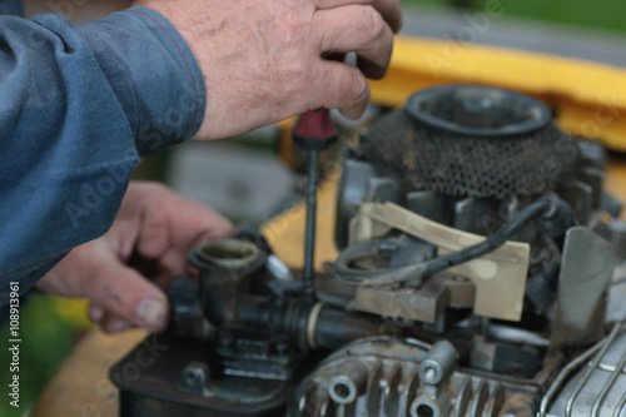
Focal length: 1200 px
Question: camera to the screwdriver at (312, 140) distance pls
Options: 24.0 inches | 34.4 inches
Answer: 34.4 inches

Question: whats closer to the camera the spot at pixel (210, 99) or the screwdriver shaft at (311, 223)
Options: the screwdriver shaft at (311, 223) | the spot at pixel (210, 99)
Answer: the spot at pixel (210, 99)

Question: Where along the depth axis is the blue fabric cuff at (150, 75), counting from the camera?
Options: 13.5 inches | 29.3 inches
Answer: 29.3 inches

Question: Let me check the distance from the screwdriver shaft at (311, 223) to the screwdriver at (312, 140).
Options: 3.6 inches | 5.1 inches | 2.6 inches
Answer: 2.6 inches

